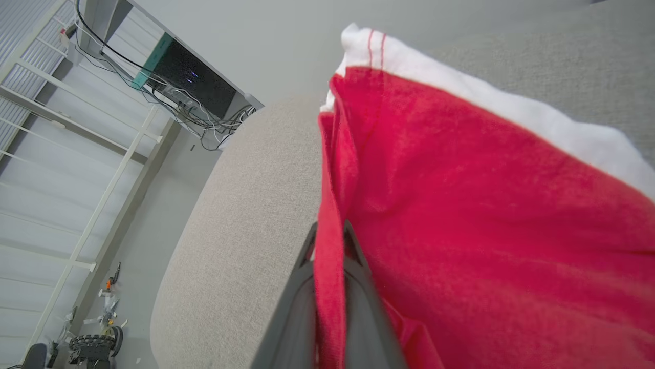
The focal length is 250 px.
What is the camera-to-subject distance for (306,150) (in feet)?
1.10

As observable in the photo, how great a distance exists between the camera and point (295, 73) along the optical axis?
30.19 inches

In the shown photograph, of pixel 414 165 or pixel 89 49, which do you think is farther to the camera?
pixel 89 49

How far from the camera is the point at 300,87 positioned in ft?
2.67

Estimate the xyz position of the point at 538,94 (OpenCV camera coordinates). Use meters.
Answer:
(0.171, -0.072, 0.197)

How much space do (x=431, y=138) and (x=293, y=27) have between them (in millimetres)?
604

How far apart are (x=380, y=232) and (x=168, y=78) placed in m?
1.34

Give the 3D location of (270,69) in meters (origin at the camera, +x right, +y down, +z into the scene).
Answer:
(-0.176, -0.359, 0.787)

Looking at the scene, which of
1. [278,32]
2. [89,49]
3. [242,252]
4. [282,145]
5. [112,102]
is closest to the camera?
[242,252]

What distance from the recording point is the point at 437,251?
0.16 meters

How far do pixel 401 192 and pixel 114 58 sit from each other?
58.02 inches

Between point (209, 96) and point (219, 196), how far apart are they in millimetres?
1042

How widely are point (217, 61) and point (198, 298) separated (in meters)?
0.77

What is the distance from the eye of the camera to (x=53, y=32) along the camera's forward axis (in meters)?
1.37

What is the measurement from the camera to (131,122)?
173.6 centimetres

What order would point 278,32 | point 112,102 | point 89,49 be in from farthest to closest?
1. point 112,102
2. point 89,49
3. point 278,32

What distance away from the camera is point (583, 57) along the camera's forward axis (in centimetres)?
19.5

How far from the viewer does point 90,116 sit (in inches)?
62.25

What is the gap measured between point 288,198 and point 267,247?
0.203ft

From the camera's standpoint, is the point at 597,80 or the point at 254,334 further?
the point at 254,334

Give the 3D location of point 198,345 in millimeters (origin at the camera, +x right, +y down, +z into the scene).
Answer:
(-148, 187, 285)

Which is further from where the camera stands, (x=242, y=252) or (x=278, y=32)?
(x=278, y=32)

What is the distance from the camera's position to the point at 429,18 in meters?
0.48
